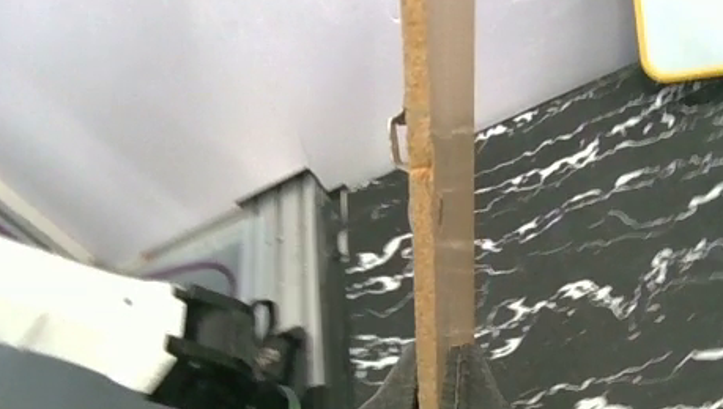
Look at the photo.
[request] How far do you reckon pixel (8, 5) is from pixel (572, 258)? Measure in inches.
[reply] 21.7 inches
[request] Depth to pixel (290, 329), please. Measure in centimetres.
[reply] 66.0 centimetres
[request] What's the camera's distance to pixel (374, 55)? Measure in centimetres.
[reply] 74.3 centimetres
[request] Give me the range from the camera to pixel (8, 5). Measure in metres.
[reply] 0.689 metres
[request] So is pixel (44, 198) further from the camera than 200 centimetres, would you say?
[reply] no
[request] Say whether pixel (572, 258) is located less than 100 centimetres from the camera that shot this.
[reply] yes
